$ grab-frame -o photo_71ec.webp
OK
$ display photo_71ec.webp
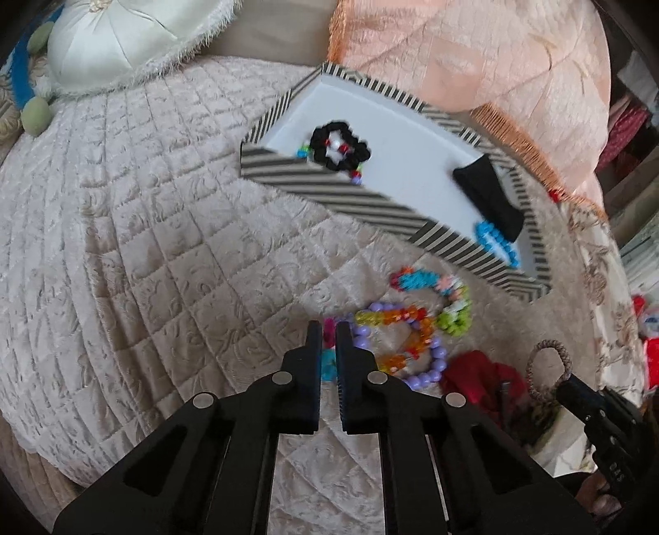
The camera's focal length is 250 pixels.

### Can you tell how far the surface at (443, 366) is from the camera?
6.1 inches

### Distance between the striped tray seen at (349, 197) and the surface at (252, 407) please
6.0 inches

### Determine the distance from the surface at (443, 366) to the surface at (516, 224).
7.9 inches

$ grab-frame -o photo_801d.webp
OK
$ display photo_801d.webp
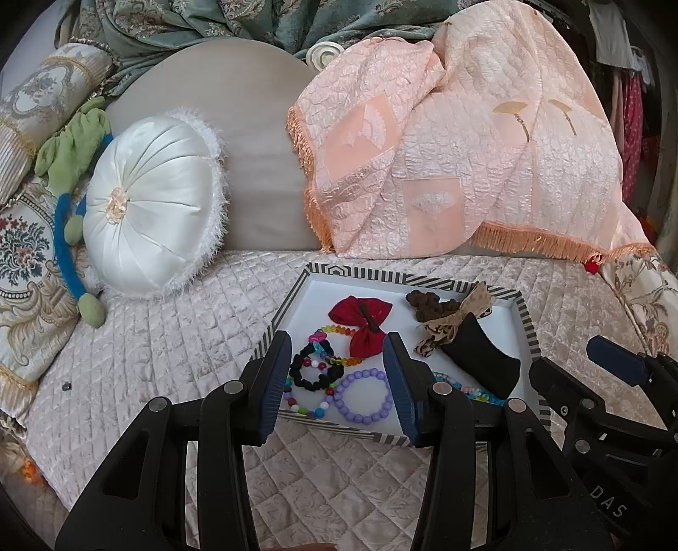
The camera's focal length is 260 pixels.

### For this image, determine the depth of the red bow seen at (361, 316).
13.2 inches

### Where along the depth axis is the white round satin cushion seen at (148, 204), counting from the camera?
13.9 inches

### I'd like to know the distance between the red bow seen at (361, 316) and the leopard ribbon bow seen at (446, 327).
4.3 inches

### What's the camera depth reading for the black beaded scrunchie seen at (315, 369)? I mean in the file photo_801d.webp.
11.4 inches

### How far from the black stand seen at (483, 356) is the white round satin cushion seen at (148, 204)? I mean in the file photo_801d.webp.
21.4 inches

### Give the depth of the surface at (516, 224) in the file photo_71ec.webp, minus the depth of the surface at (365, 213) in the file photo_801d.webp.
-7.8 inches

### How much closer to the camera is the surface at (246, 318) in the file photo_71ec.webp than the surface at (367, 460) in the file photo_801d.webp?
2.5 inches

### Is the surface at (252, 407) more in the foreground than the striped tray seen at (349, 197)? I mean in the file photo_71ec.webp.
yes

